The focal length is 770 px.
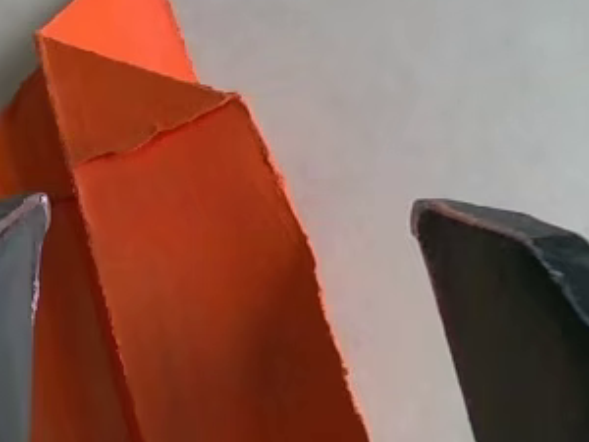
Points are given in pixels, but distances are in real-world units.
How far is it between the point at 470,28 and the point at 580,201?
0.169 feet

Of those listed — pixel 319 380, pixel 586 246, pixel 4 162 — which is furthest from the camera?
pixel 4 162

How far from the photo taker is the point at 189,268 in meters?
0.130

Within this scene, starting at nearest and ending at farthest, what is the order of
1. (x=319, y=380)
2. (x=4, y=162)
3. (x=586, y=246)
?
(x=586, y=246) < (x=319, y=380) < (x=4, y=162)

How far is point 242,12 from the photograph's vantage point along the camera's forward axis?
19.3cm

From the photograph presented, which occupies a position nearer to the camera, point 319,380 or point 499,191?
point 319,380

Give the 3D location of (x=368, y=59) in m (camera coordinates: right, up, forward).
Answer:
(0.018, 0.040, 0.191)

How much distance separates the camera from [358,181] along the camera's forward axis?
175 mm

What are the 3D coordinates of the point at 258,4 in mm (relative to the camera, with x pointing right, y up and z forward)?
(-9, 55, 194)

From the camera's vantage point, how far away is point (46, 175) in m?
0.162

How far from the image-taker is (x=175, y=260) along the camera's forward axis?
5.15 inches

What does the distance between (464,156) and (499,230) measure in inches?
3.80

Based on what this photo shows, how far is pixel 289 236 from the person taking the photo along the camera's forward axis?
0.132 m

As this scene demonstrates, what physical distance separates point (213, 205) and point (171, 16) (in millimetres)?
73

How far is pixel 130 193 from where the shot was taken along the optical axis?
136mm

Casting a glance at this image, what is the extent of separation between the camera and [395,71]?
0.191m

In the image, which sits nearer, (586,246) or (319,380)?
(586,246)

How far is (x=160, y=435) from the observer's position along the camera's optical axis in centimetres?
12.2

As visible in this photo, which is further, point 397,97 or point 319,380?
point 397,97

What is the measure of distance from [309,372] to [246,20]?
10.0 centimetres

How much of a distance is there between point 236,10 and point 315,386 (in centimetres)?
10.5

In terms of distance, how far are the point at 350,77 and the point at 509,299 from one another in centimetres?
11.1

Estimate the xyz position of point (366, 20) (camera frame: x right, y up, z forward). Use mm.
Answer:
(18, 51, 197)
